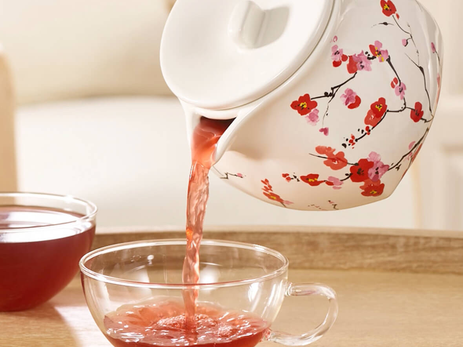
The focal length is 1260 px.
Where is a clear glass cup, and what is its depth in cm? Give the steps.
Location: (222, 291)
Edge pixels: (86, 298), (335, 309)
Size in pixels = √((335 - 86)² + (309 - 298)²) = 249 px
Physical size ≈ 11.7 cm
Depth = focal length × physical size / size in pixels = 1260 × 11.7 / 249 = 59.2 cm
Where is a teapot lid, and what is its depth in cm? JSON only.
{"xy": [245, 23], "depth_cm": 61.1}
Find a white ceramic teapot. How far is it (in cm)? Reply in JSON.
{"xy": [303, 76], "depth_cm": 59.9}
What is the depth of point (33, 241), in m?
0.65
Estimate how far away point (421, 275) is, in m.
0.77
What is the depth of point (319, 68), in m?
0.61
